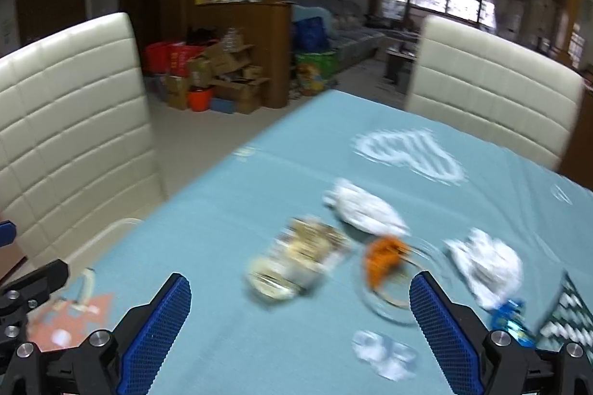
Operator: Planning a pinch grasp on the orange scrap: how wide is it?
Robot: 2.9 cm
